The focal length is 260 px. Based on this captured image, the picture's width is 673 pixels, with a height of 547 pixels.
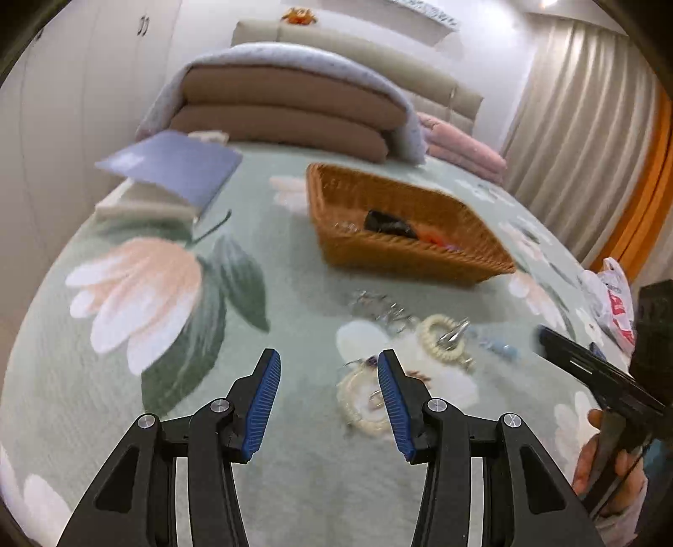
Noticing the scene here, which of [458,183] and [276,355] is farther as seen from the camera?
[458,183]

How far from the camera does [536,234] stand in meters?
0.786

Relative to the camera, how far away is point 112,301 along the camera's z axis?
178mm

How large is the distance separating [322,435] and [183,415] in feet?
0.319

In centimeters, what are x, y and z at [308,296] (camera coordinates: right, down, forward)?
(-2.2, 0.8, 24.8)

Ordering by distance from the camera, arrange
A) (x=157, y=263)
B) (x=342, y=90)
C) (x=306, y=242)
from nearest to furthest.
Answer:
(x=157, y=263), (x=306, y=242), (x=342, y=90)

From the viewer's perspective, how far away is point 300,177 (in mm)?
462

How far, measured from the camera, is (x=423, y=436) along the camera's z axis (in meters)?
0.067

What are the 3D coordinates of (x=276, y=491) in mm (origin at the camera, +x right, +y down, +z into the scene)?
(-34, 126, 122)

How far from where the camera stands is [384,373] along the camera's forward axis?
107 millimetres

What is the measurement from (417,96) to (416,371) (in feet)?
6.438

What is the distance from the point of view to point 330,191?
36.6 cm

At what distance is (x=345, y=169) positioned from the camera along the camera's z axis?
35.5cm

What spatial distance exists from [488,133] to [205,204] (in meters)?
2.552

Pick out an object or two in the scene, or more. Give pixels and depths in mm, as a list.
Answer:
- basket [421,257]: 254 mm
- bed [295,484]: 129 mm
- jewelry [446,343]: 240 mm

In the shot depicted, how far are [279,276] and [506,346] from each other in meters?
0.269

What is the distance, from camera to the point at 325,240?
265 mm

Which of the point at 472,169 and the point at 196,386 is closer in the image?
the point at 196,386
